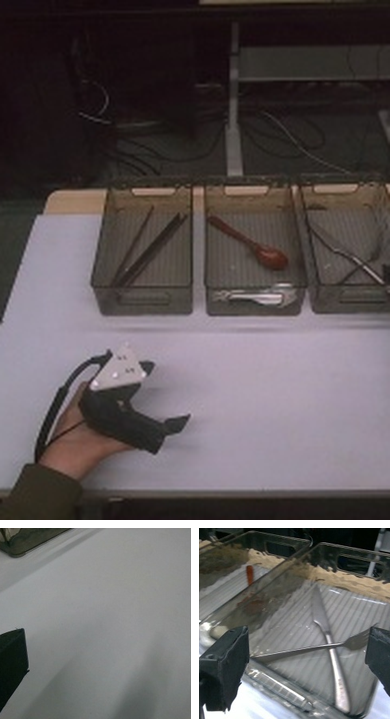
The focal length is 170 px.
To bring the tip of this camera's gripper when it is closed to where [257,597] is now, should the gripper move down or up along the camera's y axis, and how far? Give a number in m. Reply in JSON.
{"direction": "up", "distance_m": 0.040}

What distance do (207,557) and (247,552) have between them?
10.4cm

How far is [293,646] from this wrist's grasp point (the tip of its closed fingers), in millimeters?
136

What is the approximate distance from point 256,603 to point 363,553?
197 mm

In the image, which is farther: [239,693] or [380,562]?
[380,562]

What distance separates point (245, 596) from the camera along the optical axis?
217 millimetres

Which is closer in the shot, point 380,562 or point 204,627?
point 204,627

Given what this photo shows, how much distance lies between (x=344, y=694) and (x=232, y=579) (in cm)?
32.1

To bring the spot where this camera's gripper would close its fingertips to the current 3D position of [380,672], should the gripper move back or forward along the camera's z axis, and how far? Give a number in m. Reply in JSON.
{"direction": "back", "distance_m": 0.027}

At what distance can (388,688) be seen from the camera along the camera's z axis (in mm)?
79

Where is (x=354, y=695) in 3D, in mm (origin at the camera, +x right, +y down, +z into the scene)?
(67, 80, 193)

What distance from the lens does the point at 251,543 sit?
0.389 metres

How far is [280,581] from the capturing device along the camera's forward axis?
0.253m

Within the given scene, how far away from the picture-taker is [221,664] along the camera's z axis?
6.3 centimetres

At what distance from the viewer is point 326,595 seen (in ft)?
1.068

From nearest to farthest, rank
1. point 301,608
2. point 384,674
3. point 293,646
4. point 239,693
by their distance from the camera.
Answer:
point 384,674 < point 239,693 < point 293,646 < point 301,608

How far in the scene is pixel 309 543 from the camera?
31.9cm

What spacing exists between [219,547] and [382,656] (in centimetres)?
34.6

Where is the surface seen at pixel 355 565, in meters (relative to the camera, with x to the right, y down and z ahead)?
(0.593, -0.571, 1.696)

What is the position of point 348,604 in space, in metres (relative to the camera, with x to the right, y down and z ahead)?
(0.094, -0.033, 0.306)

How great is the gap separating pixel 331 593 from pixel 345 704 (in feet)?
0.672

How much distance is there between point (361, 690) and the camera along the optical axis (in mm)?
198

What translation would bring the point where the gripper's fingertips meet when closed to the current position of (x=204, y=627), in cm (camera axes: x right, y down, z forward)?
(-10.0, -0.3, 6.6)

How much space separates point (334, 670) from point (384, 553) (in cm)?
20.0

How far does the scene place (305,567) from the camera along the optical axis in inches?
12.00

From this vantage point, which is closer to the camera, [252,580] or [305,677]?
[305,677]

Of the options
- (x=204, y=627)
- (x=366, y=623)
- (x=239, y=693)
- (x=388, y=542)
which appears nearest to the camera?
(x=204, y=627)
